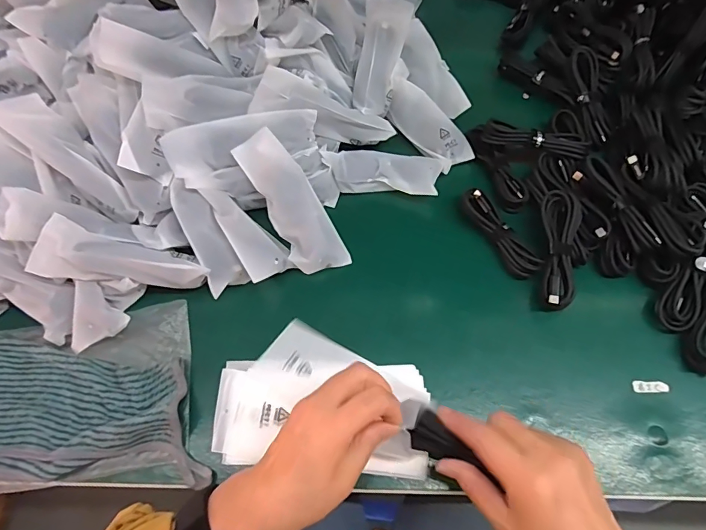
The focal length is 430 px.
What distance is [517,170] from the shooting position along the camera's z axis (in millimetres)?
464

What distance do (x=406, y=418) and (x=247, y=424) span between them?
144mm

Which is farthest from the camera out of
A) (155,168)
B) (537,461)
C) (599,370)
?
(155,168)

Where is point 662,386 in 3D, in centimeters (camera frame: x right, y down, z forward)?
(26.9, 10.6, 36.4)

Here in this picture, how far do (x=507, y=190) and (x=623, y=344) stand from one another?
184mm

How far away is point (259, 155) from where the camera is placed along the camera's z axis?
0.431 meters

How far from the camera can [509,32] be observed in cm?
54.4

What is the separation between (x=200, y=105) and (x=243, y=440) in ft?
1.045

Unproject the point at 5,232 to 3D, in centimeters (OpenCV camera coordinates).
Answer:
(-31.5, -3.0, 40.1)

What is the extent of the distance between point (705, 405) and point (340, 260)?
344mm

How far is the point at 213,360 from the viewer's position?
1.406ft

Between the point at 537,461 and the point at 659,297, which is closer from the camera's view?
the point at 537,461

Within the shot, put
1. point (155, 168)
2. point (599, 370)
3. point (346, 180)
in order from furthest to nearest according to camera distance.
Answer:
point (346, 180) > point (155, 168) > point (599, 370)

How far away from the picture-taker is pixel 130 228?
0.443m

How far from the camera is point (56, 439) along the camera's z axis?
0.381m

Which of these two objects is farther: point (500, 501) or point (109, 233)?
point (109, 233)

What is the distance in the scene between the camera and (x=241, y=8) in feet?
1.425

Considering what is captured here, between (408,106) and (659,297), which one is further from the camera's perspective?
(408,106)

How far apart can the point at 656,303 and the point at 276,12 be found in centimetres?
47.2

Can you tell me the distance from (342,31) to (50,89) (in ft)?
1.026

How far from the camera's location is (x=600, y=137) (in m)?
0.463

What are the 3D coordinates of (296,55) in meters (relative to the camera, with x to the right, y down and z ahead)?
(-0.060, -0.224, 0.461)

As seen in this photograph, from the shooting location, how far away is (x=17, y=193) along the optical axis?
40.9 centimetres
